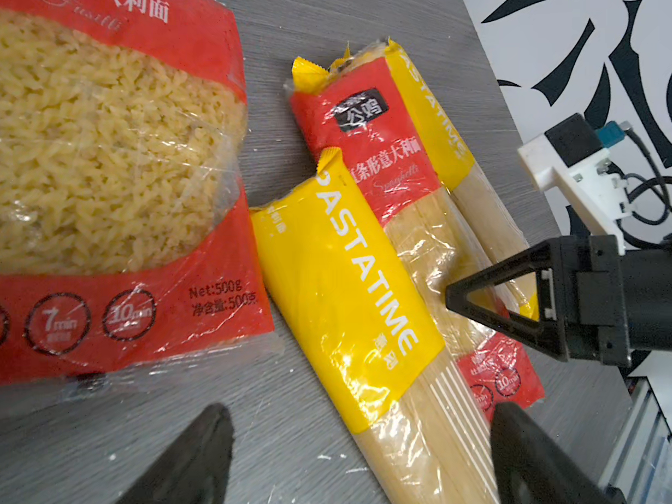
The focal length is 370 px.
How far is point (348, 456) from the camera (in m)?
0.232
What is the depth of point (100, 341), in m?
0.151
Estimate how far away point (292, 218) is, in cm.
22.8
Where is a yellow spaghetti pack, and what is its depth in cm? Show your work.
Pixel: (347, 297)
Edge pixels: (331, 398), (442, 337)
Apparent size = sqrt((442 - 331)**2 + (398 - 337)**2) = 127 px
Real size ~ 8.6 cm
Distance = focal length * real size / apparent size = 370 * 8.6 / 127 = 25.1 cm
